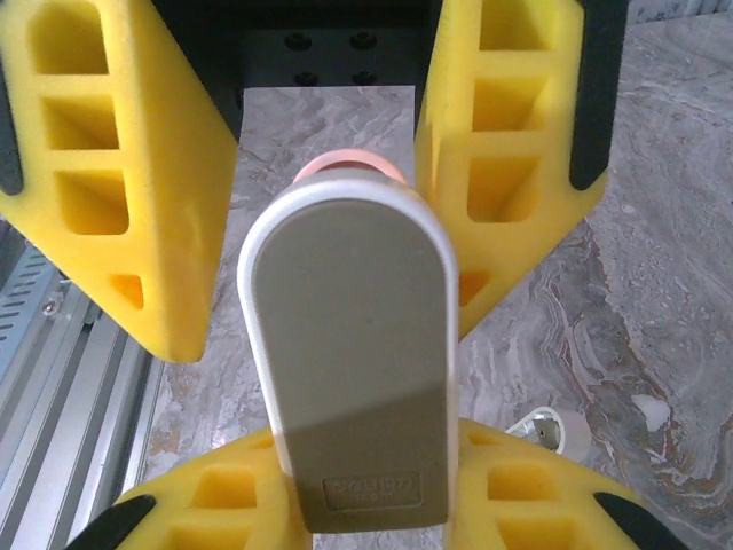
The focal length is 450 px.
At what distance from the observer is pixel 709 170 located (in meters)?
0.387

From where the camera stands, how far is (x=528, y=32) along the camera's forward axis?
0.068m

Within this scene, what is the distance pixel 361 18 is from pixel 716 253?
34.0 cm

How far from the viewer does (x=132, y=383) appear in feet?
0.966

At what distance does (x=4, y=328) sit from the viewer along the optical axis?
334mm

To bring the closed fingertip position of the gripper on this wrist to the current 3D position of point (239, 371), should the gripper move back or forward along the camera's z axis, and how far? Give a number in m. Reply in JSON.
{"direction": "forward", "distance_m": 0.197}

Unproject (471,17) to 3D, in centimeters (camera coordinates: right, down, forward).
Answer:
(1.5, -3.6, 6.2)

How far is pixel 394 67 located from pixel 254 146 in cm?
39.0

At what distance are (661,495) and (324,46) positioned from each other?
25.3 centimetres

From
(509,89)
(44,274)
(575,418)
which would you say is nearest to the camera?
(509,89)

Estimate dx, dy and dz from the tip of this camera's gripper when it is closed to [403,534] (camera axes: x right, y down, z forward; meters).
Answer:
(0.017, 0.093, 0.127)

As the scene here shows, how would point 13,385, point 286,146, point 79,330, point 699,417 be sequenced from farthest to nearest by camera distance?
point 286,146 → point 79,330 → point 13,385 → point 699,417

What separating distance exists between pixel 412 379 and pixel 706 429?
262 mm

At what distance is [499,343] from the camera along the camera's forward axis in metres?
0.288

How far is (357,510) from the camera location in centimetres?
7.1

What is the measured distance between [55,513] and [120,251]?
25.3cm

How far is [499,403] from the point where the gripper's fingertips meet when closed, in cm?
18.8

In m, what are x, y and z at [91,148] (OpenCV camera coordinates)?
(-0.046, -0.021, 0.074)

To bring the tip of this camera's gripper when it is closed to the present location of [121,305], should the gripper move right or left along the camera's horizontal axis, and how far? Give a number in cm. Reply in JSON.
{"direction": "left", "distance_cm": 4.1}

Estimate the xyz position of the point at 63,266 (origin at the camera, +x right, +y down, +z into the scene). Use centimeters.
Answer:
(-4.8, -0.1, 7.0)

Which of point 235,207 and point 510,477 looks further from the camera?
point 235,207

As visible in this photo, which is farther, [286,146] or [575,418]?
[286,146]

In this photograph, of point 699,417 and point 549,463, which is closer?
point 549,463

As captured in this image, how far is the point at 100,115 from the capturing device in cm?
6.9

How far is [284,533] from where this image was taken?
2.48 inches

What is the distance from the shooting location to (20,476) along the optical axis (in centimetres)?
25.7

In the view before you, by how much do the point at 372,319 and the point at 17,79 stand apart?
2.43 inches
